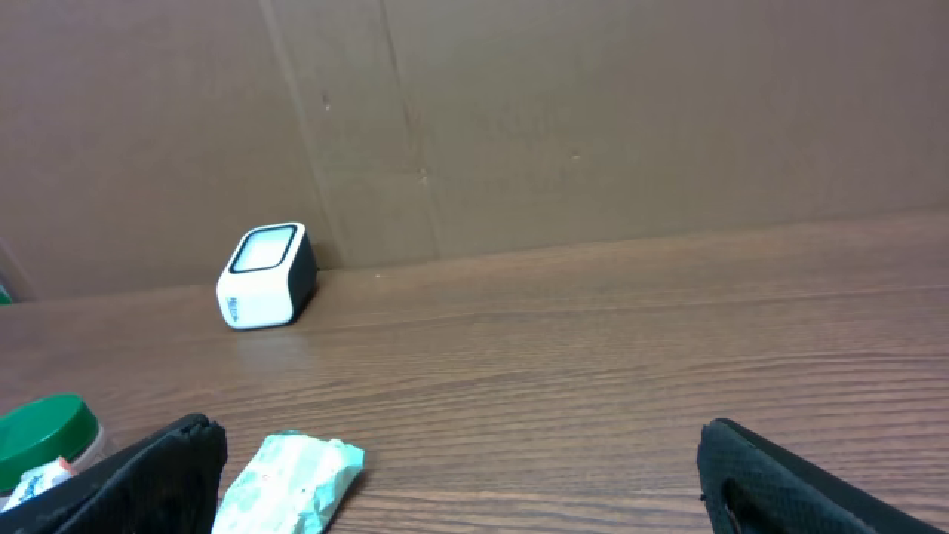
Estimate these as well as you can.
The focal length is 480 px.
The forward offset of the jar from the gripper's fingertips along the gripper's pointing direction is 16.1 centimeters.
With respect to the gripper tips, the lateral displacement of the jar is 27.1 centimeters left.
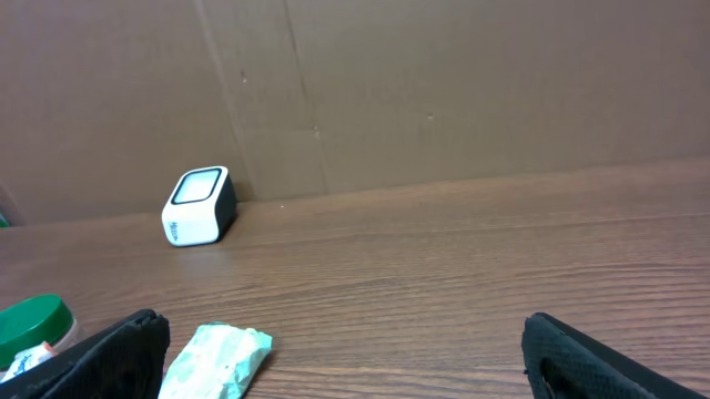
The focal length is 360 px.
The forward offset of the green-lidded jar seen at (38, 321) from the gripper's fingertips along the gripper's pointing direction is 15.9 centimeters.
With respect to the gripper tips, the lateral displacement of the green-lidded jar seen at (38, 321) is 26.9 centimeters left.
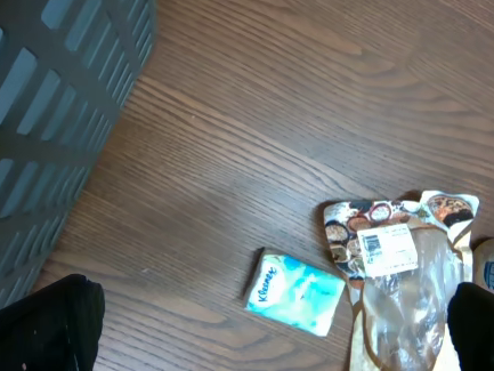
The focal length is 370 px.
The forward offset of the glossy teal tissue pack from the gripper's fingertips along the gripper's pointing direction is 16.2 centimeters.
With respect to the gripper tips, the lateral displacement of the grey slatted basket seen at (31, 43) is 8.3 centimeters left.
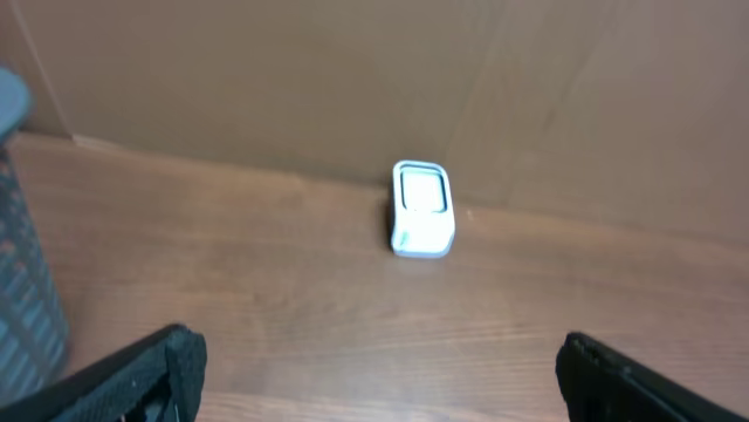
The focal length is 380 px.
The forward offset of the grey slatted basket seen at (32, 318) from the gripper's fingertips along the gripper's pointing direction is 15.9 centimeters.
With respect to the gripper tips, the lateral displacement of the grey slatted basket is 27.2 centimeters left.
